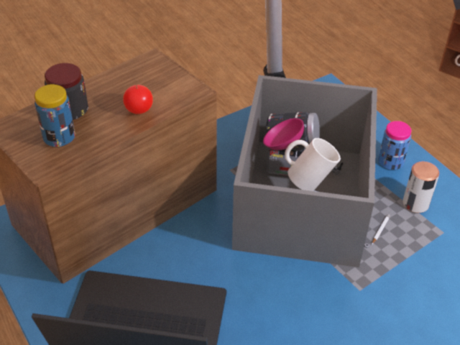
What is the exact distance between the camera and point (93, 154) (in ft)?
4.688

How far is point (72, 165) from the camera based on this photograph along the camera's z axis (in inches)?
55.34

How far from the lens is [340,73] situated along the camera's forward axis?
3566 mm

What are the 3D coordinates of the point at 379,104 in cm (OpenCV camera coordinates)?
(72.7, -32.9, 339.2)

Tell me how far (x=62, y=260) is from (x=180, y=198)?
1.084 ft

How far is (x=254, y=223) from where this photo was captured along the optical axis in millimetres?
1581

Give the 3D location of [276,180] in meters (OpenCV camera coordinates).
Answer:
(0.121, 0.022, 1.823)

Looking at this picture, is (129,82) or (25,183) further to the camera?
(129,82)

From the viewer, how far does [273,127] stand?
5.627ft

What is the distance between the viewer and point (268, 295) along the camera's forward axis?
156.8 cm

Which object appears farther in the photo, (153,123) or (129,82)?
(129,82)

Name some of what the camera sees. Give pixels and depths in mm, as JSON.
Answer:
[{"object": "mug", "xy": [312, 163], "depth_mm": 1594}, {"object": "jar", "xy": [54, 115], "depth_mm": 1379}]

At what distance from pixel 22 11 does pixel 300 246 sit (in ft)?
9.506

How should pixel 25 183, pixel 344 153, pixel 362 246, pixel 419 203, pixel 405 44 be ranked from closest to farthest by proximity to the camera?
1. pixel 25 183
2. pixel 362 246
3. pixel 419 203
4. pixel 344 153
5. pixel 405 44

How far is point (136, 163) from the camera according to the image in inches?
60.04

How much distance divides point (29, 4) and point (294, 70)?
1590 mm

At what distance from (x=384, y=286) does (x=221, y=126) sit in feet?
2.192

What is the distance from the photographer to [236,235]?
1620 mm
